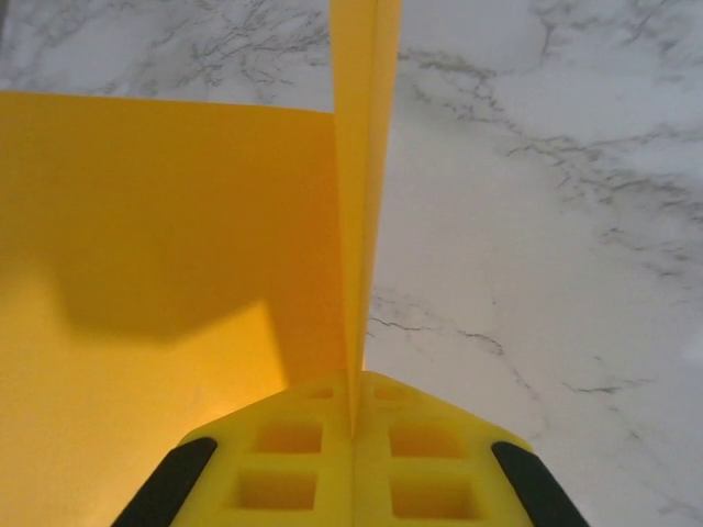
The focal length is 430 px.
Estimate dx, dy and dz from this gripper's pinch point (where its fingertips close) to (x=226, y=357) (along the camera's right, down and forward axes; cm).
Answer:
(-4.8, 0.7, 7.0)

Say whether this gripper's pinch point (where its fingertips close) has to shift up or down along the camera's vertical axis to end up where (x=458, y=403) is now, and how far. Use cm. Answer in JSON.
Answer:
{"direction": "down", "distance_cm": 2.6}

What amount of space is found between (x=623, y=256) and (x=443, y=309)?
0.067 m

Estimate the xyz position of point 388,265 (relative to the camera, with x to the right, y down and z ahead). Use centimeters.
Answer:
(1.7, 0.2, 18.7)

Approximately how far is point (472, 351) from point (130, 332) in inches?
5.14

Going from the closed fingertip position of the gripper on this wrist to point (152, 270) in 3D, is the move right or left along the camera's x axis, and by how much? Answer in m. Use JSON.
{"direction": "left", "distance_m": 0.074}

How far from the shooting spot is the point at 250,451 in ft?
0.205

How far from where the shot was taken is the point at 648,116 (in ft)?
0.500

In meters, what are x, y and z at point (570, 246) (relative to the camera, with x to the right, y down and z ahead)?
(0.081, -0.006, 0.158)

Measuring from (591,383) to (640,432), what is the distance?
20 mm

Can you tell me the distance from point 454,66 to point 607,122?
6.6cm

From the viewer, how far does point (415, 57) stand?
0.636 feet

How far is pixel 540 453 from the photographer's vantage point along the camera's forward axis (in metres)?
0.154

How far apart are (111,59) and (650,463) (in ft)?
1.189

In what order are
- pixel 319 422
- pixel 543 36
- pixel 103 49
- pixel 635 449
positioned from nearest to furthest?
pixel 319 422 < pixel 635 449 < pixel 543 36 < pixel 103 49

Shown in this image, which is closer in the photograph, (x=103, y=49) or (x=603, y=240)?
(x=603, y=240)

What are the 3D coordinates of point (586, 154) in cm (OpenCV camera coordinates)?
(8.8, -4.0, 16.0)

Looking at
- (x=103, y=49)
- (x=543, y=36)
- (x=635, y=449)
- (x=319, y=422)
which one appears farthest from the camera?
(x=103, y=49)

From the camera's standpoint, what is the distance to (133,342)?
0.160 m

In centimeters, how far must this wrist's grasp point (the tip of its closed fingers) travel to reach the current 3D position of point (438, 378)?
8.6

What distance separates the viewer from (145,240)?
15.8cm

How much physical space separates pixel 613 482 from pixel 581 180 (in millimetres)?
106

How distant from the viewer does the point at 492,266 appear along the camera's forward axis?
0.169 meters

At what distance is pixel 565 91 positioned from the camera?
0.542 feet

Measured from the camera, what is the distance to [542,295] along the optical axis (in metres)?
0.160

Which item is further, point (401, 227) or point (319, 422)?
point (401, 227)

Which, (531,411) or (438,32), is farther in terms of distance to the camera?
(438,32)
